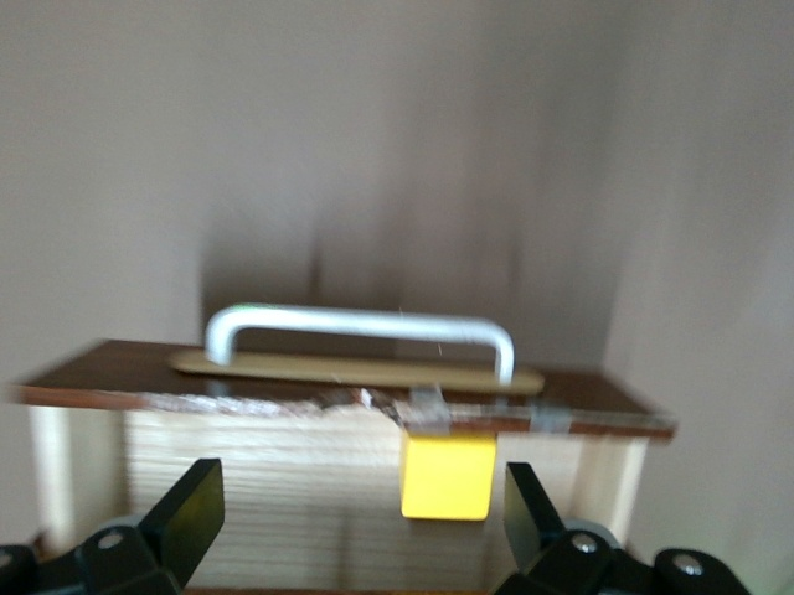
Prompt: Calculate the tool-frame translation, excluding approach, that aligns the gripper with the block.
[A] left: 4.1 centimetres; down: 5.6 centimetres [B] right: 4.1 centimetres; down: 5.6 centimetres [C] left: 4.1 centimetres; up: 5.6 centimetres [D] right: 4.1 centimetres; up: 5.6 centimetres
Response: [B]

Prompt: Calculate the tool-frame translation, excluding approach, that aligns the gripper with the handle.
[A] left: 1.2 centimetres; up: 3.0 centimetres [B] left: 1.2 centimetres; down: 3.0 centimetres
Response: [A]

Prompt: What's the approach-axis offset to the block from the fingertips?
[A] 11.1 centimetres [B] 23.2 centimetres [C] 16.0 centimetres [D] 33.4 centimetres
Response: [A]

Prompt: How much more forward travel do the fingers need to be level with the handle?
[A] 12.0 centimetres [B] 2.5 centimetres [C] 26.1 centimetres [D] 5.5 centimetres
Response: [A]

